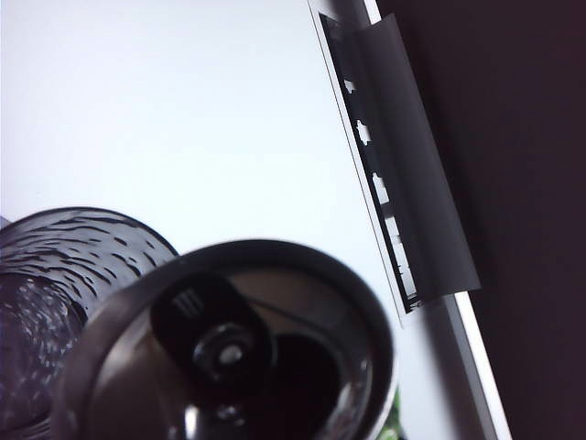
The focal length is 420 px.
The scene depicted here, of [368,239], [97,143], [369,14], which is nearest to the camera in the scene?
[97,143]

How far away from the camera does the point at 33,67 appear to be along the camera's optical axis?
9.09 inches

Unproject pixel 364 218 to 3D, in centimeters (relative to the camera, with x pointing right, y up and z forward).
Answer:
(7.2, 0.0, 45.0)

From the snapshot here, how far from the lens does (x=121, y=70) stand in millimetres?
274

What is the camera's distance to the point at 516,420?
498 mm

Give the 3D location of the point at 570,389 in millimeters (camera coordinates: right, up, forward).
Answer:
(297, -185, 453)

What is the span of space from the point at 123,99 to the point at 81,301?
133mm

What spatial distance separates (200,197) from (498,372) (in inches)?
16.97

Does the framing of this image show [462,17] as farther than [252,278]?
Yes

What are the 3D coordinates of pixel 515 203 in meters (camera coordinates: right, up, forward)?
(0.249, 0.018, 0.478)

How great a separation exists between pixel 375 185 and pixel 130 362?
0.441 metres

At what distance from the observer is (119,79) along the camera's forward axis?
0.271 m

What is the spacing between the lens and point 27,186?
8.31 inches

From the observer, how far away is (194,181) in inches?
11.49

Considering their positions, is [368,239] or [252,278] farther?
[368,239]

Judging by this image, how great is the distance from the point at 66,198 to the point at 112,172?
32mm

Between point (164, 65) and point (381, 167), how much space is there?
29.3cm

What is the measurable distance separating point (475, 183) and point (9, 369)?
19.10 inches

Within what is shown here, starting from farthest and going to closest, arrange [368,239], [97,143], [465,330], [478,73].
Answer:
[465,330], [478,73], [368,239], [97,143]

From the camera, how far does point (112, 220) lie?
0.456 ft

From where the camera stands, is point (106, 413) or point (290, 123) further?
point (290, 123)

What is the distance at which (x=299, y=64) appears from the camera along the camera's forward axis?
44.1 centimetres

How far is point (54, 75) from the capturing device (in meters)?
0.239
